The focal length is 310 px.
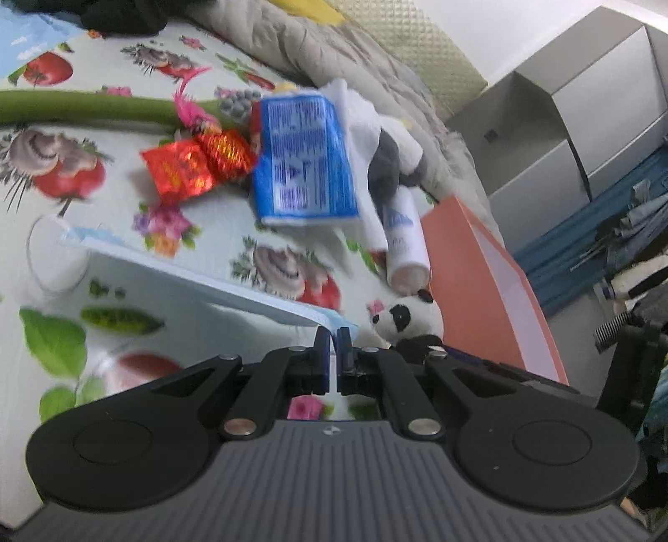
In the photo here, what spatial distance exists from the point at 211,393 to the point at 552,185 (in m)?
2.459

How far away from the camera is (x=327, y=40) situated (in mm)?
877

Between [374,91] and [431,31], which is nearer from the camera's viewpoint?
[374,91]

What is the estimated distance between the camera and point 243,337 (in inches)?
8.85

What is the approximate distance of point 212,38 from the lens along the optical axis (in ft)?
1.560

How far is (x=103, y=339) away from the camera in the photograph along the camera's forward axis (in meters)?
0.147

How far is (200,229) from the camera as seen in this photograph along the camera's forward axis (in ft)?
0.823

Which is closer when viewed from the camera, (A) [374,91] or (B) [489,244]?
(B) [489,244]

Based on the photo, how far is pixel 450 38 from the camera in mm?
1522

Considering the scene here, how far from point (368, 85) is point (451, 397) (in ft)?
2.376

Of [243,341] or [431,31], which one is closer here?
[243,341]

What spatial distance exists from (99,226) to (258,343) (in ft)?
0.499

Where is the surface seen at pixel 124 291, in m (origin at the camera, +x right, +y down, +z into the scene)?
(-0.139, 0.019, 0.174)

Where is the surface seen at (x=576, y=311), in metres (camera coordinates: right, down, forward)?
(1.915, 0.377, 1.896)

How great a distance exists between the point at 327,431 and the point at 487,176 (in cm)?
235.6

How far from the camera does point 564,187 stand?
1815 millimetres

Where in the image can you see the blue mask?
(188, 275)

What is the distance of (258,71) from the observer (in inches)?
20.48
